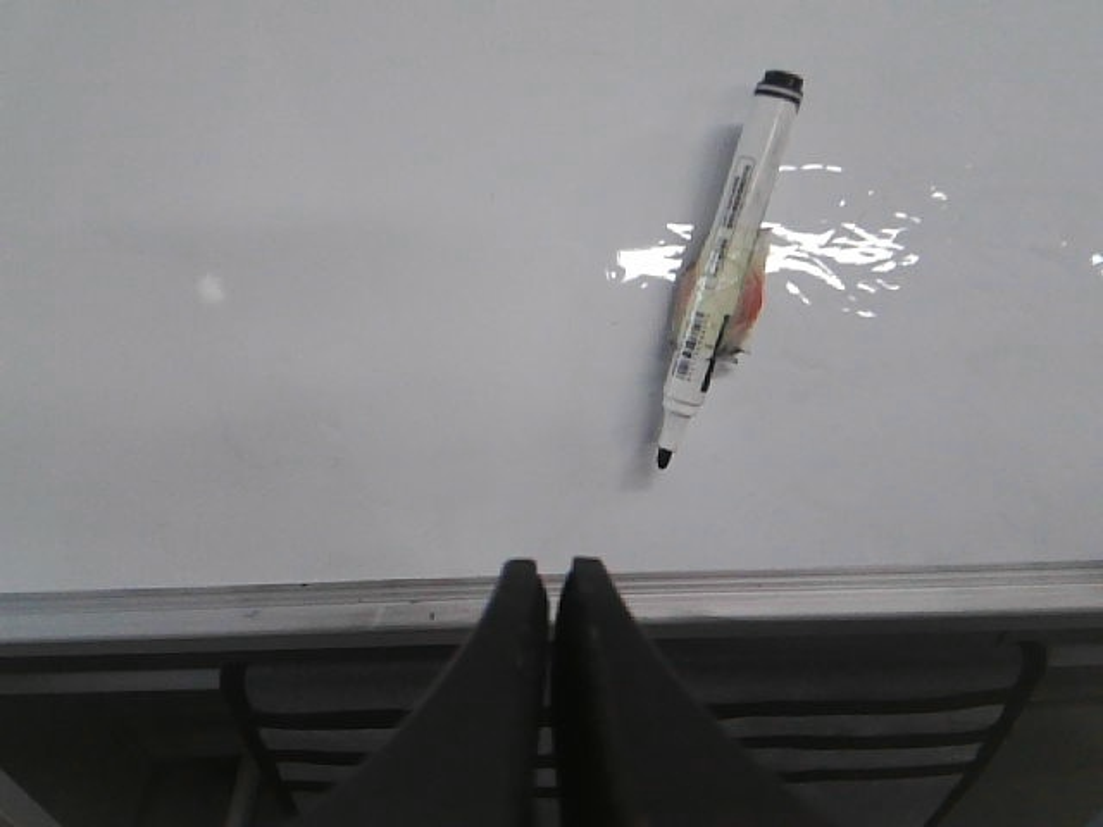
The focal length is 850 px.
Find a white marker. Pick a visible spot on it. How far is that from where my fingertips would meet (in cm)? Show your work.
Where the fingertips would meet: at (549, 620), depth ≈ 11.6 cm
White marker: at (729, 245), depth ≈ 27.8 cm
Forward = object depth - fingertip depth = 27.8 - 11.6 = 16.2 cm
Right of the fingertips ≈ 5.8 cm
Down from the fingertips ≈ -7.7 cm
Total distance = sqrt(forward^2 + right^2 + down^2) = sqrt(16.2^2 + 5.8^2 + (-7.7)^2) = 18.9 cm
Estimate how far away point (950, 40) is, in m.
0.294
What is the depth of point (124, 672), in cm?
39.5
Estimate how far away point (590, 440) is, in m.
0.313
